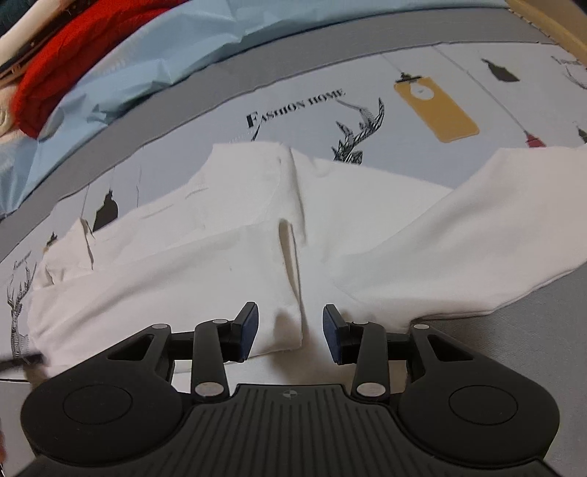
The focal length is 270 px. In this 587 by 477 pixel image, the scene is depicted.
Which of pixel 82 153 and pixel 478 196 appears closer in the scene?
pixel 478 196

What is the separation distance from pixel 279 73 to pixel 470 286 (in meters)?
0.363

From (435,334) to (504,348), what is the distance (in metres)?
0.148

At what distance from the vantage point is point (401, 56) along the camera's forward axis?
1.010ft

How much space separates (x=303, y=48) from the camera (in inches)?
14.36

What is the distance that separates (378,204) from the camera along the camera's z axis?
232mm

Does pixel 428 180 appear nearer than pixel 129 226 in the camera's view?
Yes

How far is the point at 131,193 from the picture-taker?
0.326 metres

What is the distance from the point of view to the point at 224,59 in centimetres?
41.0

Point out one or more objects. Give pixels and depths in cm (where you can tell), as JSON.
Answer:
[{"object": "light blue quilt", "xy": [154, 59], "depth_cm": 40.4}, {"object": "red blanket", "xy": [55, 62]}]

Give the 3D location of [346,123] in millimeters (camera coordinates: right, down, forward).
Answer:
(60, -134, 277)

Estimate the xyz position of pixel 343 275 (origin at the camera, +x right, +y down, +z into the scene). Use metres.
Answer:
(0.041, 0.023, 0.217)

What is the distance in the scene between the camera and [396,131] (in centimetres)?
25.8

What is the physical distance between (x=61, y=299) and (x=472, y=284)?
0.490 metres

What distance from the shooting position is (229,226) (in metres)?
0.262

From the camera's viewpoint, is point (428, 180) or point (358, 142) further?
point (358, 142)

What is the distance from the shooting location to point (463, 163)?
225mm

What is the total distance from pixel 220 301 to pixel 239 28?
456 millimetres
